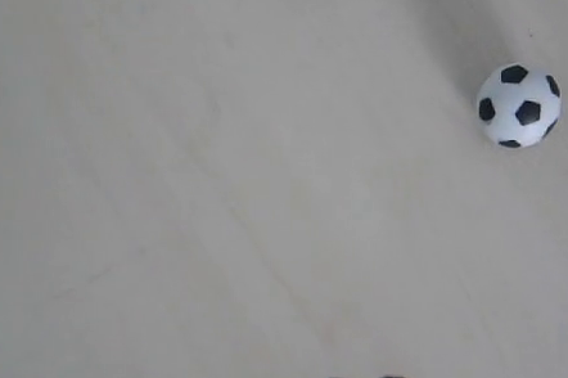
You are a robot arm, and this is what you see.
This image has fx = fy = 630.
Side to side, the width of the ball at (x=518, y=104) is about 0.04 metres.
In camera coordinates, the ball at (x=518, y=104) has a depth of 0.26 metres.
